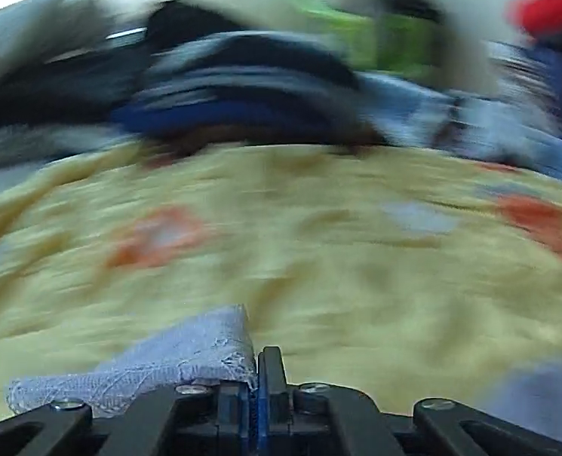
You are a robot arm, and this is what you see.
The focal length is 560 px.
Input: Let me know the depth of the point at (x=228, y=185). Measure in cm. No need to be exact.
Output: I'd estimate 50 centimeters.
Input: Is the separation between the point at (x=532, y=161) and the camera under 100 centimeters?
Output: Yes
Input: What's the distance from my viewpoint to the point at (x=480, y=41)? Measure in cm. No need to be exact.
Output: Maybe 241 centimeters.
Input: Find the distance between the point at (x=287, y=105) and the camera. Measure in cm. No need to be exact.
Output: It's about 62 centimeters away.
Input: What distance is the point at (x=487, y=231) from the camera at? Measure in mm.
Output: About 515 millimeters.
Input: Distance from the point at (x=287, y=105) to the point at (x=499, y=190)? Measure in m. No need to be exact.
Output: Straight line: 0.26 meters.
